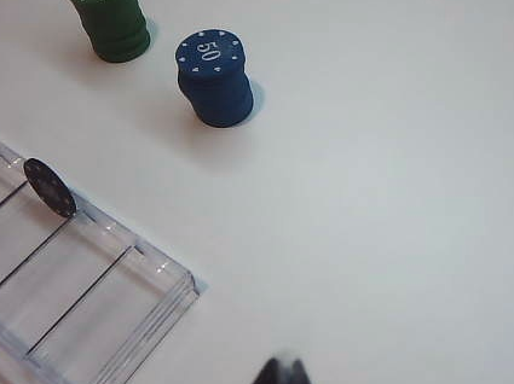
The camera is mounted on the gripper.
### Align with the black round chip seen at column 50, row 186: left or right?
left

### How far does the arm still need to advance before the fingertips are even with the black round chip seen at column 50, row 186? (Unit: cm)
17.8

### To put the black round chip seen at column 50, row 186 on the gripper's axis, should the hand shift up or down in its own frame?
down

